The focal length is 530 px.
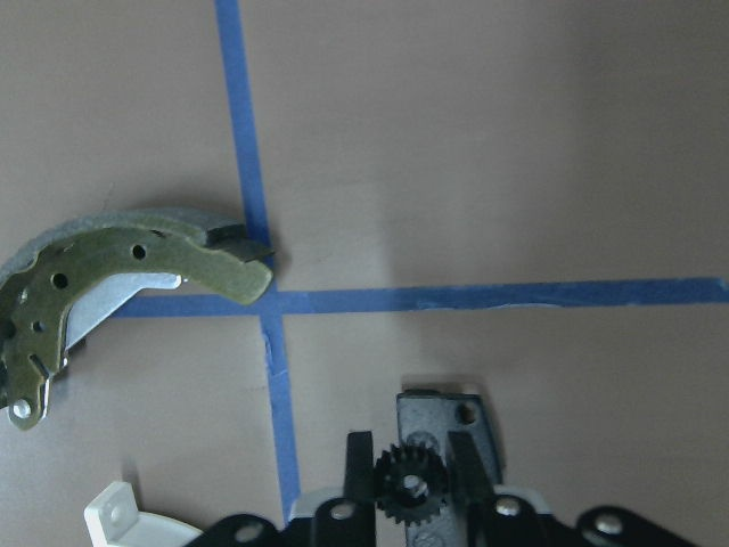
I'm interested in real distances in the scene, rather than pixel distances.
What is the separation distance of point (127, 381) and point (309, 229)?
0.12m

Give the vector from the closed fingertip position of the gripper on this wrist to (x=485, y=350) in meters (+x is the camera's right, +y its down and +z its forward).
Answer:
(0.035, -0.027, 0.053)

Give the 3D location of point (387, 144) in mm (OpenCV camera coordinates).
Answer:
(8, -51, 207)

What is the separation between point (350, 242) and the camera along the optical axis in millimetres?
217

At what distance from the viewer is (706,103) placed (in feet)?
0.60

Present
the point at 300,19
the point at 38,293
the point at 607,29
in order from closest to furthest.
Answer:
the point at 607,29 → the point at 300,19 → the point at 38,293

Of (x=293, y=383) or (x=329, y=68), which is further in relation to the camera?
(x=293, y=383)

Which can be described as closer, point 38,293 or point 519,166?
point 519,166

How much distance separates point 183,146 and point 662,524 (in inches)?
9.88

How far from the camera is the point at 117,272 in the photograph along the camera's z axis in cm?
22.2

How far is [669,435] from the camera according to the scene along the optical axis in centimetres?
20.5

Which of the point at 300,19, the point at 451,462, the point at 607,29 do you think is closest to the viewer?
the point at 451,462

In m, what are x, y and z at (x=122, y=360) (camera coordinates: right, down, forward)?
(-0.115, 0.040, 0.249)

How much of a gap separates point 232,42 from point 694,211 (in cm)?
18.6

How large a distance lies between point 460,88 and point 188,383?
17.4 centimetres

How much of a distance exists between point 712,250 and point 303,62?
168 millimetres

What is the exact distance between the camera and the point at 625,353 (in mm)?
203

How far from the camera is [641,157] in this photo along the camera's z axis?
0.19 meters

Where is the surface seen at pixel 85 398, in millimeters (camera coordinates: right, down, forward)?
(-137, 60, 257)

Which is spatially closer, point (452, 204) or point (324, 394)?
point (452, 204)

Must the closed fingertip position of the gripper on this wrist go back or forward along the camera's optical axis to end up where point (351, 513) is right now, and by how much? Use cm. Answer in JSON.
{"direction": "back", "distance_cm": 4.9}

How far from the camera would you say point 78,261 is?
0.22m

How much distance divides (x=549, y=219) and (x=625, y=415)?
8.3 centimetres

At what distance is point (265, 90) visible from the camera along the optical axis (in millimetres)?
212

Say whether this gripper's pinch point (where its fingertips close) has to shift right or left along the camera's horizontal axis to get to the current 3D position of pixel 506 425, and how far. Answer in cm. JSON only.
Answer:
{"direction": "right", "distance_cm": 4.5}

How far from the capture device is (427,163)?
0.20 meters

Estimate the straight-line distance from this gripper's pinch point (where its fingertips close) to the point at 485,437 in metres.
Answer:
0.06
